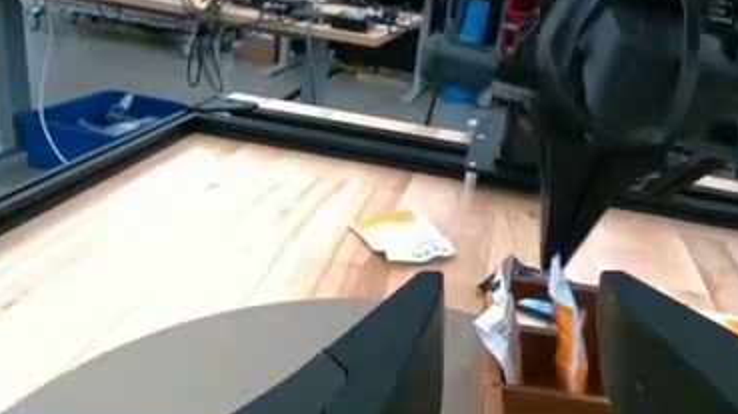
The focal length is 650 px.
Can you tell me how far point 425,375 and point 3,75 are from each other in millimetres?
2946

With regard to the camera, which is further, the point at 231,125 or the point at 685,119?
the point at 231,125

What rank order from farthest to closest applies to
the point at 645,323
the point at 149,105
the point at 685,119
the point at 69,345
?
the point at 149,105, the point at 69,345, the point at 685,119, the point at 645,323

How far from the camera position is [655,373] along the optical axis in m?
0.077

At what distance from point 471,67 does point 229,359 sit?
212mm

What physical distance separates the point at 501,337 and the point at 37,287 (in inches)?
11.51

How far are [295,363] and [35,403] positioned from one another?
124 millimetres

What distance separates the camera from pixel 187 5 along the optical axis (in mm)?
1972

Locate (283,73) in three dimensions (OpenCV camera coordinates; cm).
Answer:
(-49.9, -80.9, 399.5)

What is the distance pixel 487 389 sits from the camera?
0.292 metres

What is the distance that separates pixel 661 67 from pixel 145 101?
9.897 ft

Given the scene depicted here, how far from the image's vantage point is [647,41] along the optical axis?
0.233 meters

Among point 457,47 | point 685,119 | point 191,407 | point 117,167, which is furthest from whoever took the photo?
point 117,167

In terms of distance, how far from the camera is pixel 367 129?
75.3 centimetres

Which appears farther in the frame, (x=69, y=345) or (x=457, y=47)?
(x=69, y=345)

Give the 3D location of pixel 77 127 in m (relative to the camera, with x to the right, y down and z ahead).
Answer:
(-1.079, -0.303, 2.601)

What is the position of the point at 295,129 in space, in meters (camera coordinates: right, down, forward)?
(-0.079, -0.087, 0.740)

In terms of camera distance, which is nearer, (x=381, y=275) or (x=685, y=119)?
(x=685, y=119)

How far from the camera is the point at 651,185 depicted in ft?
2.133

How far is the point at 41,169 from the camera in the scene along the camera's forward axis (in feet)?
8.516

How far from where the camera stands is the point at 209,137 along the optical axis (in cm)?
72.2

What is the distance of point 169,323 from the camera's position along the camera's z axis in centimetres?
40.7

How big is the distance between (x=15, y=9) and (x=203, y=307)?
2.540 m
